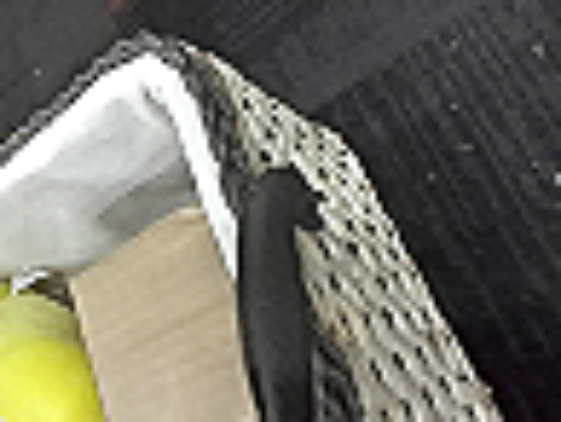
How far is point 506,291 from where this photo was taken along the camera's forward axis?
40.9cm

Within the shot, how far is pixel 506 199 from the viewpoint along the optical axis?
409 mm

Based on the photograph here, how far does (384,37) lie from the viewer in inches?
17.56

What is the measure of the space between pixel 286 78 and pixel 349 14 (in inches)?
3.01

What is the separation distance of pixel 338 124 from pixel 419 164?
3.05 inches

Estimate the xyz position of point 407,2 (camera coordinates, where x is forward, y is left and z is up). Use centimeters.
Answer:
(43.8, -10.2, 17.1)

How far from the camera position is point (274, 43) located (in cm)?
48.9

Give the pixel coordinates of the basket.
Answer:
(367, 263)

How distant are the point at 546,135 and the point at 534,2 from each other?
0.319 ft

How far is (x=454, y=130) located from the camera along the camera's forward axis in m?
0.424

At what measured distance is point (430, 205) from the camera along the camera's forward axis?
0.431m

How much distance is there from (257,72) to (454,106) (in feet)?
0.592

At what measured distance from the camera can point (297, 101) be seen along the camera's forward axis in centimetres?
47.8

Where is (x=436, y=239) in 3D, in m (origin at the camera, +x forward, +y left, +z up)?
(0.430, -0.121, -0.023)

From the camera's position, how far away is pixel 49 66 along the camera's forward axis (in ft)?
2.063
